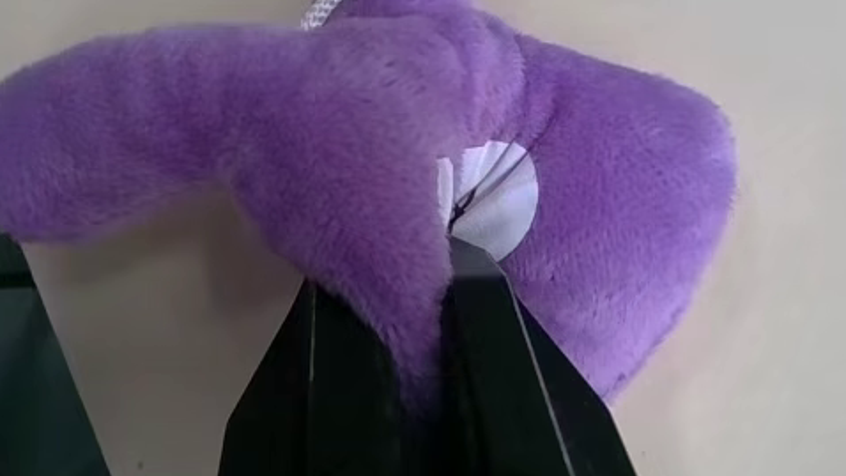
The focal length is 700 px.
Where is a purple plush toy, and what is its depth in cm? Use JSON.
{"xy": [381, 133], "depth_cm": 7.3}
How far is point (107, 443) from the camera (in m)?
0.11
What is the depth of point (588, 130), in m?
0.10
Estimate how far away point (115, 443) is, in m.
0.11
